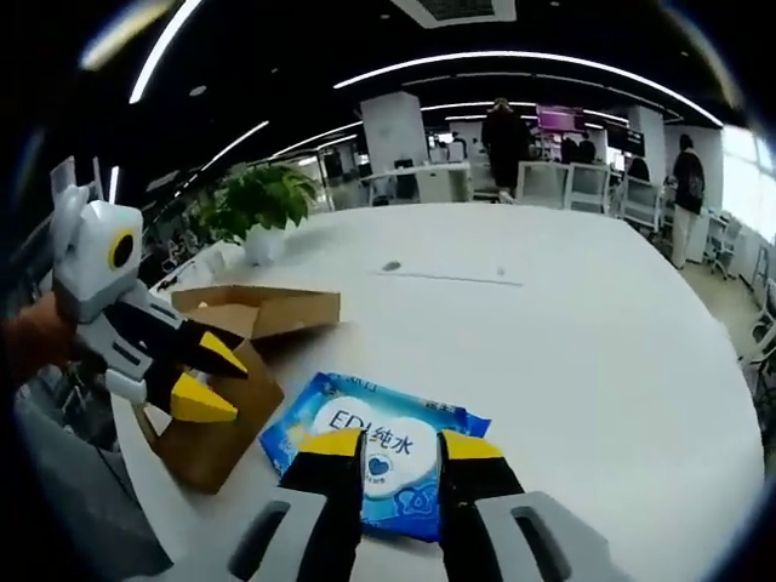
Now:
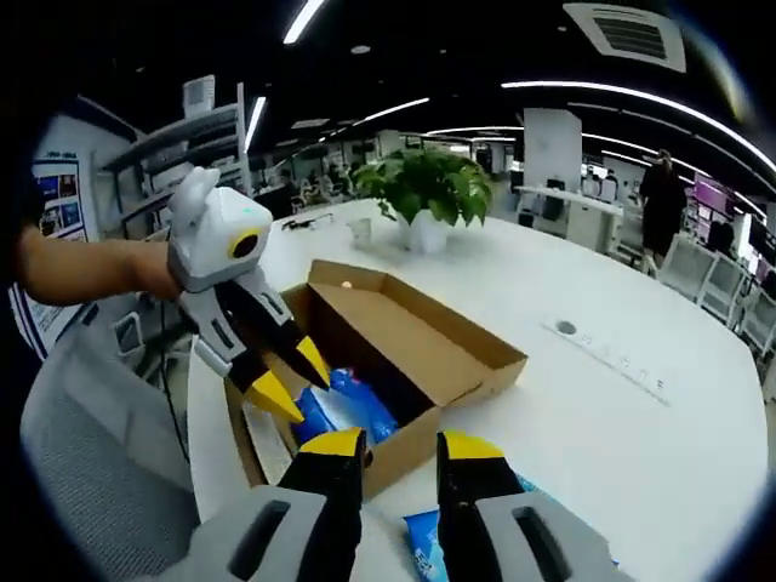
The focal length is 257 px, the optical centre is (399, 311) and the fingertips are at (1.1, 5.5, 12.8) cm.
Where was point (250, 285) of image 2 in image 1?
[137, 301]
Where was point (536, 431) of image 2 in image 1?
[367, 346]
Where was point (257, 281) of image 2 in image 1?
[142, 295]
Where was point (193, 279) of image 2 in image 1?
[83, 304]
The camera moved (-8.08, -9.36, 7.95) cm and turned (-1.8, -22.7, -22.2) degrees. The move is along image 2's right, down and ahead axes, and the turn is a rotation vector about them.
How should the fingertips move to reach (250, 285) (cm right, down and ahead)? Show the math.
Match in image 1: (137, 301)
Lens distortion: too large to triangulate
Depth by eye ~ 19.2 cm
Right of the camera ~ -12.7 cm
Down from the camera ~ -2.2 cm
Offset = (right, down, depth) - fingertips = (-12.7, -2.2, 19.2) - (1.1, 5.5, 12.8) = (-13.8, -7.7, 6.4) cm
Would closing now pinch that exact spot? no
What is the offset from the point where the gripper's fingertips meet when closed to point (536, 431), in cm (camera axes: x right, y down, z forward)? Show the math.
Match in image 1: (367, 346)
Lens distortion: too large to triangulate
Depth by eye ~ 23.7 cm
Right of the camera ~ 15.4 cm
Down from the camera ~ 13.4 cm
Offset = (right, down, depth) - fingertips = (15.4, 13.4, 23.7) - (1.1, 5.5, 12.8) = (14.3, 7.9, 10.9) cm
Would closing now pinch that exact spot? no
